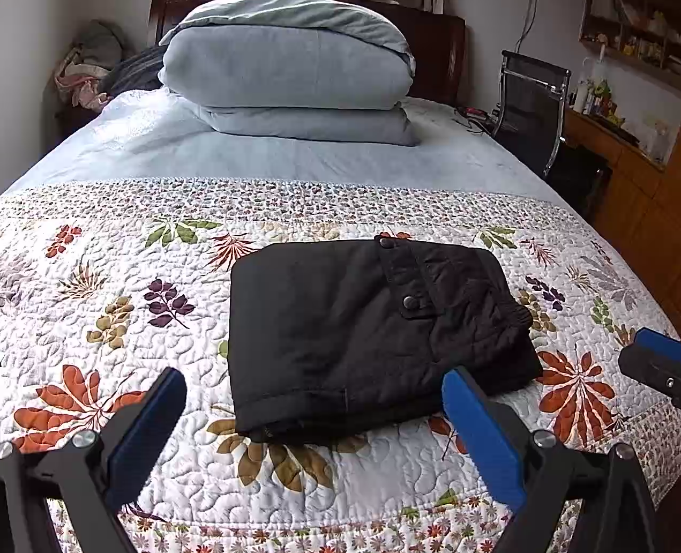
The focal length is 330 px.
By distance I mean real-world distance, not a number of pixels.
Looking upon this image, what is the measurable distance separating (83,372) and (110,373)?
33mm

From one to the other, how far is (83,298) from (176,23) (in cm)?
179.7

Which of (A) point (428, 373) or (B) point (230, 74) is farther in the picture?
(B) point (230, 74)

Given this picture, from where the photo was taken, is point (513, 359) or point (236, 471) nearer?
point (236, 471)

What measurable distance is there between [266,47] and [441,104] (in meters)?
1.374

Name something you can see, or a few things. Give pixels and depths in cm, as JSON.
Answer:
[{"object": "black slab mid-quilt", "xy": [61, 274], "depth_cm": 34.5}]

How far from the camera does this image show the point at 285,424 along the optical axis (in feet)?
0.755

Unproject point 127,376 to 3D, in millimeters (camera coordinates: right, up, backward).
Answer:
(-212, -101, -268)

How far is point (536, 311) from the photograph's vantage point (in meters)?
0.443

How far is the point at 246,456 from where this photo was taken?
24.1cm

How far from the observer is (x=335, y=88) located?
30.88 inches

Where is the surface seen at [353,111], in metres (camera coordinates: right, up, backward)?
(0.045, 0.470, -0.855)

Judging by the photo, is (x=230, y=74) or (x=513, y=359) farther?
(x=230, y=74)

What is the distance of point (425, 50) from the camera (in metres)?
1.544

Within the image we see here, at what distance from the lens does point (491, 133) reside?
5.044ft

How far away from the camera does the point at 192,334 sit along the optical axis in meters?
0.334

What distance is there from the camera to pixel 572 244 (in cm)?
63.2

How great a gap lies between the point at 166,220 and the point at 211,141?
15.77 inches
